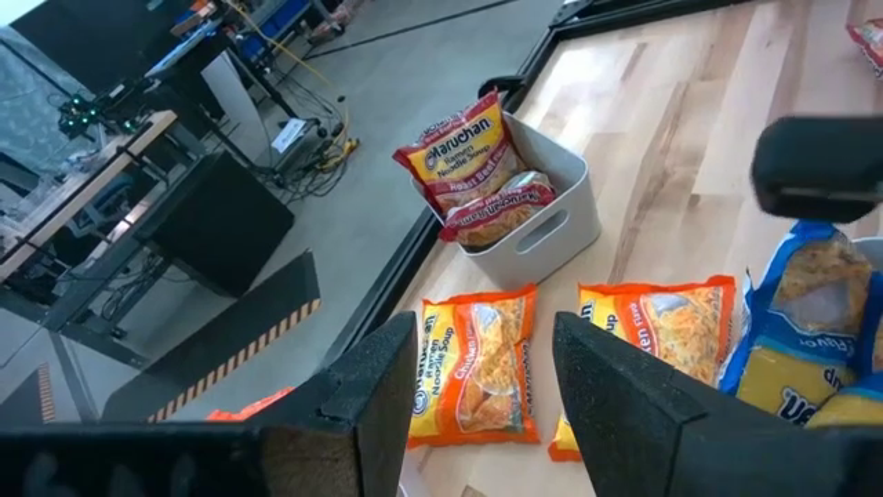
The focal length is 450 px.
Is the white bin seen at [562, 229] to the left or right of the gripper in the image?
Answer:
right
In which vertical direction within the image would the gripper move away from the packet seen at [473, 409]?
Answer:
up
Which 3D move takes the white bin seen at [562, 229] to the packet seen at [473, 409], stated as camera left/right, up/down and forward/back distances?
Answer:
left by 8.4 centimetres, down by 14.7 centimetres, back by 5.1 centimetres
